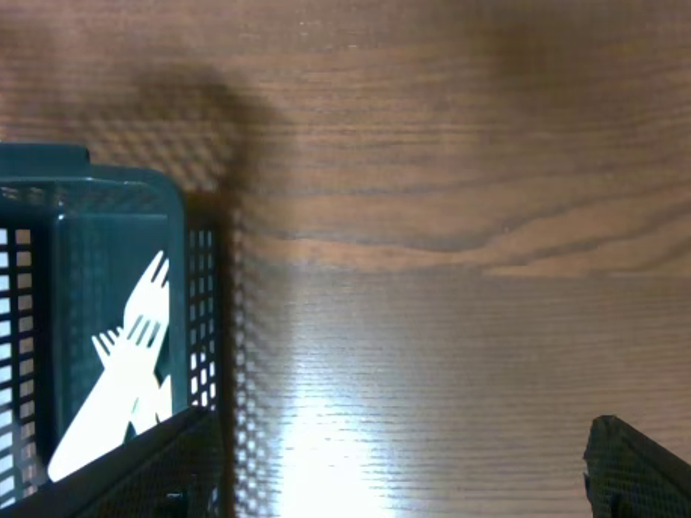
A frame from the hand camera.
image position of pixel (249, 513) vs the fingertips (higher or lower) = lower
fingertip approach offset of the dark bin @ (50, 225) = 0.198 m
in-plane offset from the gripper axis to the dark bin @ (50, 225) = 0.208 m left / 0.024 m down
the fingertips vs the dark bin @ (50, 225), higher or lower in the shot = lower
